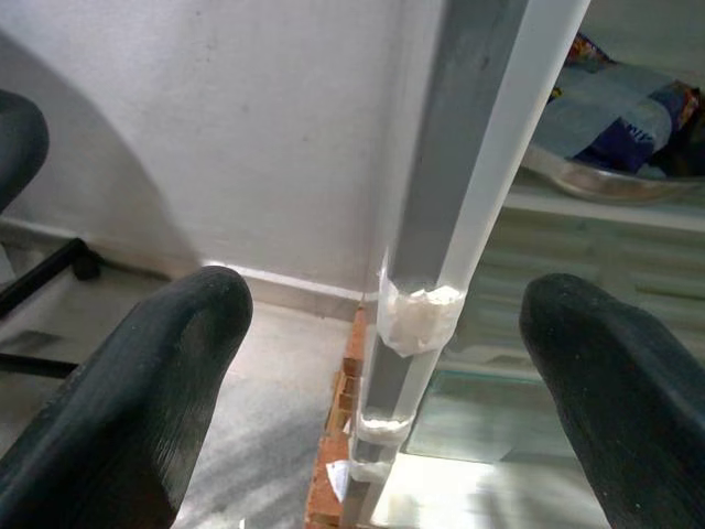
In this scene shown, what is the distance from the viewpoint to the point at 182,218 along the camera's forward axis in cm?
83.1

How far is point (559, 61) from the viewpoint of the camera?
0.11 metres

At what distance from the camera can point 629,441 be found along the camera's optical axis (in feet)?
0.22

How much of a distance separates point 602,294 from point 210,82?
653 millimetres

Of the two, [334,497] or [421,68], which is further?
[334,497]

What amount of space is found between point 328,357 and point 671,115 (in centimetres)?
71.8

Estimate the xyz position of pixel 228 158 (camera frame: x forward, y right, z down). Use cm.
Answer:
(71.6, -20.2, -17.0)

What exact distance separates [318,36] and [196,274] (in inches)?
21.38

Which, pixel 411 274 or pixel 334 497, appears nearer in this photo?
pixel 411 274

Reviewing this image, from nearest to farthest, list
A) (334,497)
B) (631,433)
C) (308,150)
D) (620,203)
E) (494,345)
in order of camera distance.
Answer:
(631,433) < (620,203) < (494,345) < (334,497) < (308,150)

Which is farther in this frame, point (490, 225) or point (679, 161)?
point (679, 161)

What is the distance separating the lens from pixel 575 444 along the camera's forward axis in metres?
0.08

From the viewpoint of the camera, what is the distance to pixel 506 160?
12.8 cm

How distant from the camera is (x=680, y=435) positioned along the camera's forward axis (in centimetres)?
5.7

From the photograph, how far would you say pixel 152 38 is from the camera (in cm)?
59.6

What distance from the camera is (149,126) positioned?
69.9cm

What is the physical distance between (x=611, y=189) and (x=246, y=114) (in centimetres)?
54.5

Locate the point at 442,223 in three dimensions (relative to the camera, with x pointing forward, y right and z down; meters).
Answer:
(0.144, 0.028, -0.013)

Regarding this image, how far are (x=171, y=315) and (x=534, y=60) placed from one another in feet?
0.32

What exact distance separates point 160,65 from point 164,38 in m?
0.04

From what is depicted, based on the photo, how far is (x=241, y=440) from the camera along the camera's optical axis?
773 millimetres

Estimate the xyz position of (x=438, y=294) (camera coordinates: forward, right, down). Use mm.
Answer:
(170, 32, 11)

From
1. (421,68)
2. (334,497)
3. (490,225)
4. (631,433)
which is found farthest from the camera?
(334,497)
